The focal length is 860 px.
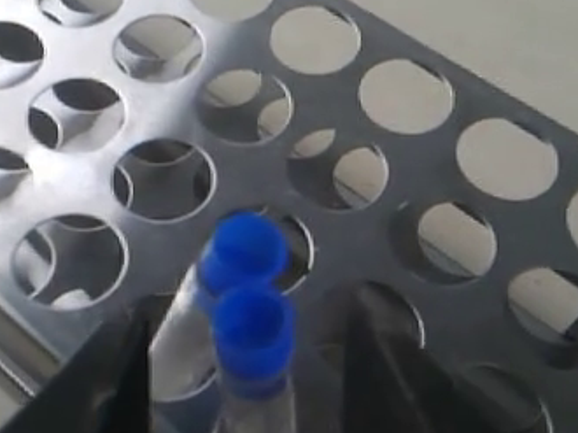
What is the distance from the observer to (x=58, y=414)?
3.48 inches

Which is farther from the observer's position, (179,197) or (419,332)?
(179,197)

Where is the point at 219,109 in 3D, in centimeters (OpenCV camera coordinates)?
(-1.7, -2.6, 20.8)

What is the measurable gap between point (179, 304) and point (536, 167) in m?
0.18

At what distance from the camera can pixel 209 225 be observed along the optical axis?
174 mm

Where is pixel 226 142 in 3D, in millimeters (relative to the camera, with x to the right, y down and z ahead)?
(-13, -16, 185)

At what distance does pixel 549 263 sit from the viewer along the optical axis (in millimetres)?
174

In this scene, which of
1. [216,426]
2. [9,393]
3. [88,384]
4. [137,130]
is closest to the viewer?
[88,384]

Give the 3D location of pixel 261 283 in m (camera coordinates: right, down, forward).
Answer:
(-0.004, 0.010, 0.127)

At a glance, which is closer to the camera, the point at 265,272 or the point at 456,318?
the point at 265,272

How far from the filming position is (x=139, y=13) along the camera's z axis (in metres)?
0.20

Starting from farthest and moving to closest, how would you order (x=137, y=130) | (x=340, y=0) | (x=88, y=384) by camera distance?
(x=340, y=0)
(x=137, y=130)
(x=88, y=384)

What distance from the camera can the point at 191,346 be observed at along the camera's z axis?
0.502 feet

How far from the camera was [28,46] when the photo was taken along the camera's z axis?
203mm

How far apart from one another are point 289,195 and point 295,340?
32 millimetres

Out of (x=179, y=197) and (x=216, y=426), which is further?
(x=179, y=197)

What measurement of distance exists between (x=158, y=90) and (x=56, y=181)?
0.105ft

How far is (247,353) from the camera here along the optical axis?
4.84 inches

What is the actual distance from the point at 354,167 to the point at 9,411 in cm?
11.3

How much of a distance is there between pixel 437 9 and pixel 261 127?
0.13 meters

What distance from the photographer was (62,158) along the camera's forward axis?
0.18 m

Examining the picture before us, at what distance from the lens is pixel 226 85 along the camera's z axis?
0.22 m
